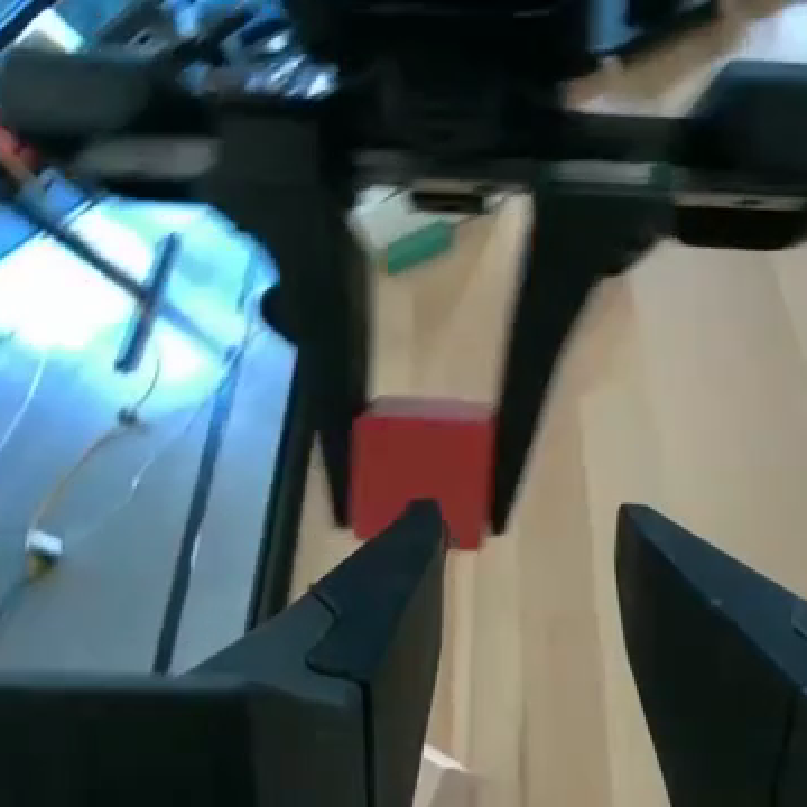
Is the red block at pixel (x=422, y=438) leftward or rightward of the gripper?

left

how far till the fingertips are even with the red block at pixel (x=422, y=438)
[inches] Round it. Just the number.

2

